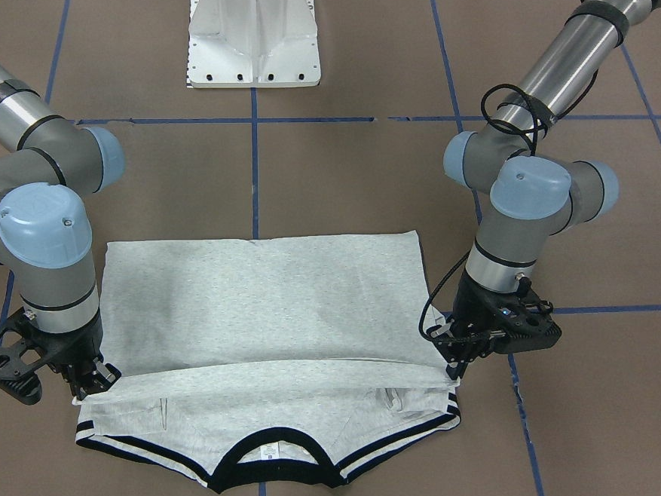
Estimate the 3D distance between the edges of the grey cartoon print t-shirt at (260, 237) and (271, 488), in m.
0.386
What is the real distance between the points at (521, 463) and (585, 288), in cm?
32.2
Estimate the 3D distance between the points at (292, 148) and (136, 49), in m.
0.396
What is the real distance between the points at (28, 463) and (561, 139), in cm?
107.3
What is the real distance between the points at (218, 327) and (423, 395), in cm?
32.8
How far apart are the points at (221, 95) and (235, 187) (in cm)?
21.0
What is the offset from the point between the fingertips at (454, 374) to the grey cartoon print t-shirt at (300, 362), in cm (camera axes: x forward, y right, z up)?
-0.3, -22.6, 1.7
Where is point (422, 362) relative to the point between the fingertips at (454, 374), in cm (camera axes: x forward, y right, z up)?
1.6, -4.3, 1.3
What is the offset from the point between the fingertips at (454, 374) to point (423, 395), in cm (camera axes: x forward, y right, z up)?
0.7, -4.3, -3.3
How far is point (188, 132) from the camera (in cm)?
97.9
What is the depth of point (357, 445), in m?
0.756
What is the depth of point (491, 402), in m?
0.798
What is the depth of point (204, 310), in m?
0.828
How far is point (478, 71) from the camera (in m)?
1.079
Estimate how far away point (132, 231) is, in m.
0.888
